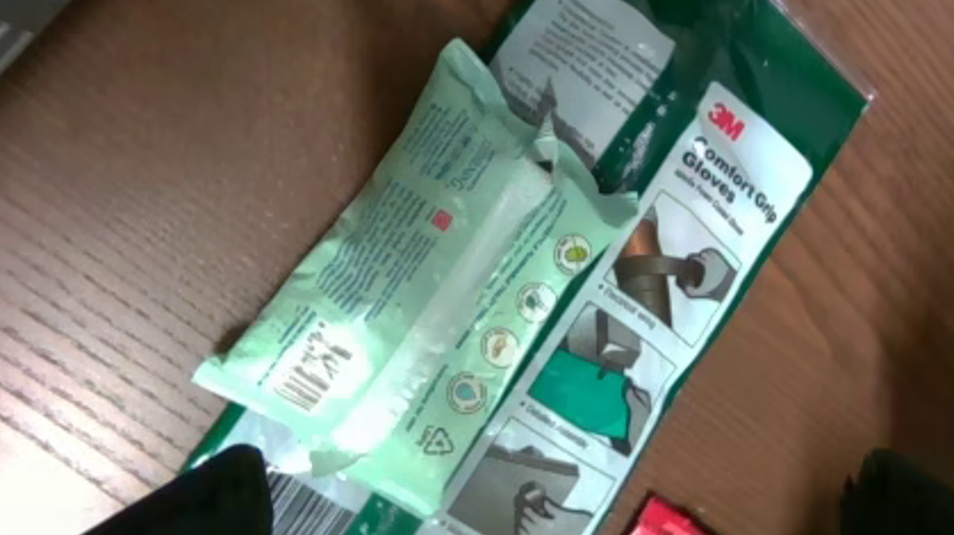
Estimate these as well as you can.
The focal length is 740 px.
How far forward of the tool tip is the pale green pack at column 374, row 358, along the tool axis? Roughly is fine. Tell me briefly.
=> Close to 11cm.
